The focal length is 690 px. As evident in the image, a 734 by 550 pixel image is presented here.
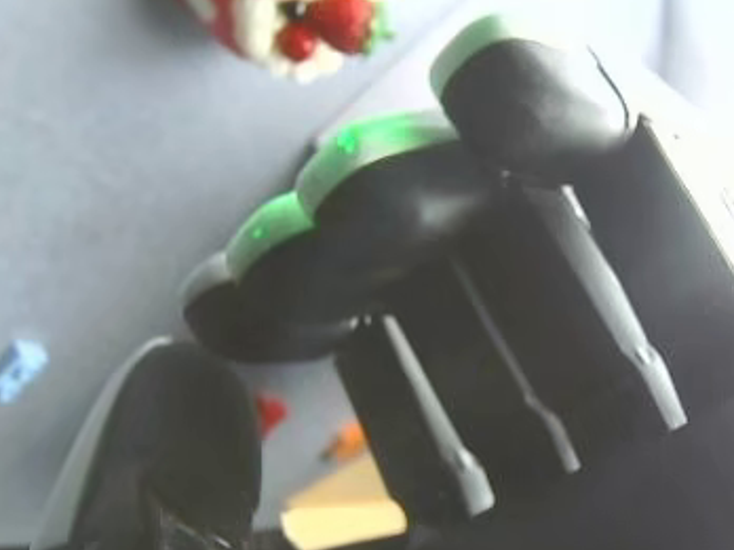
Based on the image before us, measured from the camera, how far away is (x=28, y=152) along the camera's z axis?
31.0 centimetres

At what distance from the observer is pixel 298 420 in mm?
622

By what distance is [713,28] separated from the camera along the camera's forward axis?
474mm

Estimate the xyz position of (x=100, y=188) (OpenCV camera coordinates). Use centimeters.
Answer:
(-11.6, -3.6, 34.1)

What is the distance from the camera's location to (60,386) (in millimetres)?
416

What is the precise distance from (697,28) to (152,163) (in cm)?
37.9

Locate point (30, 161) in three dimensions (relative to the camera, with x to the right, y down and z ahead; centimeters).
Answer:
(-13.2, -4.4, 31.3)

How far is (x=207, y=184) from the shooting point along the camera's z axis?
0.374m

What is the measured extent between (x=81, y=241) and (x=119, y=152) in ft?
0.162

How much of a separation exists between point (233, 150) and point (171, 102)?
4.4cm

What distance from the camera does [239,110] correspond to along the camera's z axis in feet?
1.160

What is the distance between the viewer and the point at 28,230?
33.5cm

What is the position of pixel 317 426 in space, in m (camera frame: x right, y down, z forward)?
(-0.047, 0.142, 0.652)

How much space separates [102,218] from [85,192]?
0.055ft

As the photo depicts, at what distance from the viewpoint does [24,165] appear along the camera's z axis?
0.313m

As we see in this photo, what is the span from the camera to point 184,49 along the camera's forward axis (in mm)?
317
